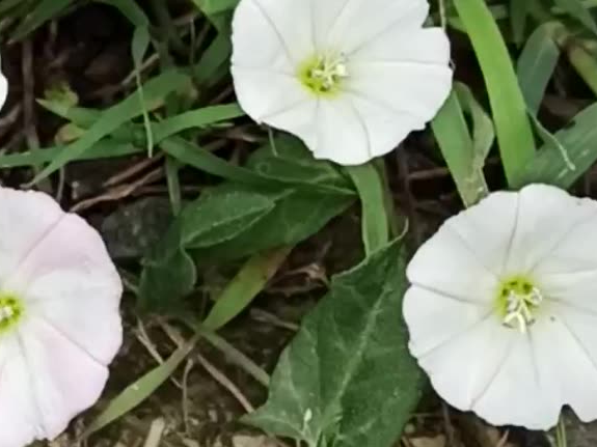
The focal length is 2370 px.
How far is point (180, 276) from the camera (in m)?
0.23
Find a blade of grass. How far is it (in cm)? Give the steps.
Pixel: (115, 119)
Opposite edges: (30, 180), (181, 72)
Size in pixels = √((181 − 30)² + (180 − 72)²) = 186 px
Actual size ≈ 1.8 cm
Depth = focal length × actual size / size in pixels = 2370 × 1.8 / 186 = 22.9 cm
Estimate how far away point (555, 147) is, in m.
0.22
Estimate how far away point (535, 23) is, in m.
0.23
